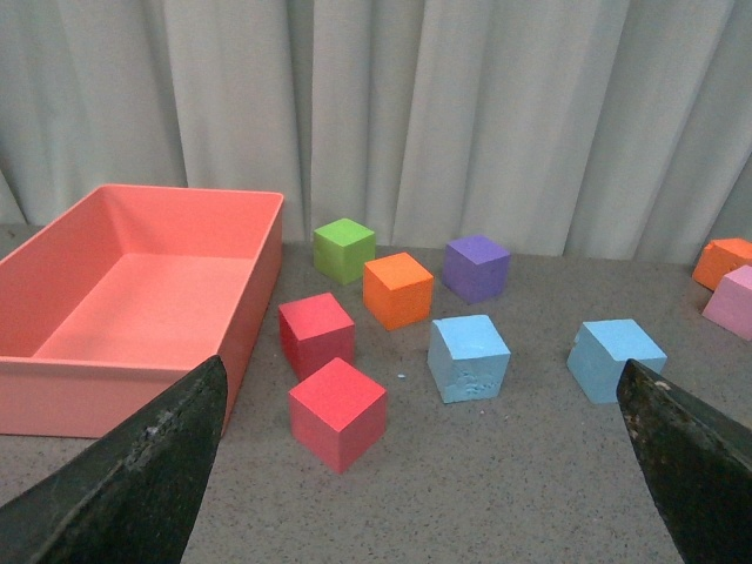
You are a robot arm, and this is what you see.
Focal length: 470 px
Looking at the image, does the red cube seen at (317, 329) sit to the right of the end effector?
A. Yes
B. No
B
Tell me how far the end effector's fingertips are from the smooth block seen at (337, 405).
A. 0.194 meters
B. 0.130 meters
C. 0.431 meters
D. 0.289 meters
D
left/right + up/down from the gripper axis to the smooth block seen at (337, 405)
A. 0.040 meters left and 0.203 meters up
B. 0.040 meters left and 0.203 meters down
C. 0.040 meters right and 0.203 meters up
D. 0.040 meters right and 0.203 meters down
B
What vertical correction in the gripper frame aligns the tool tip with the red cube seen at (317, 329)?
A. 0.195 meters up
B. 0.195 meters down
B
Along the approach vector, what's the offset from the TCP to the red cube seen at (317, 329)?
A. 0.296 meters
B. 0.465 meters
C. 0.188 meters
A
